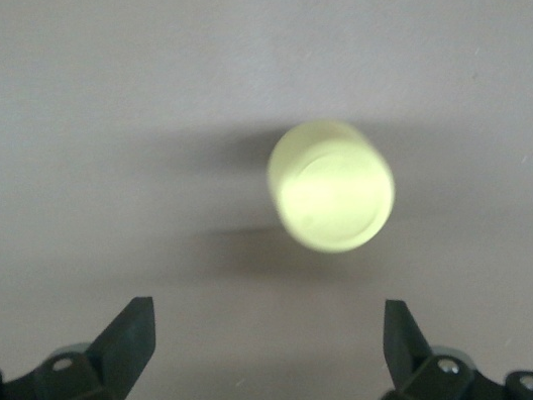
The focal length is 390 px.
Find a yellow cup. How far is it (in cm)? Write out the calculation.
Location: (332, 185)
Edges: (283, 226), (372, 146)
Size in the image = sqrt((372 - 283)^2 + (226 - 146)^2) = 120 px
True size: about 6.0 cm
Distance = focal length * true size / size in the image = 390 * 6.0 / 120 = 19.5 cm
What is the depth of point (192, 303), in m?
0.28
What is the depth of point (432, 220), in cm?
28.1
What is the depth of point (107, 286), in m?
0.28
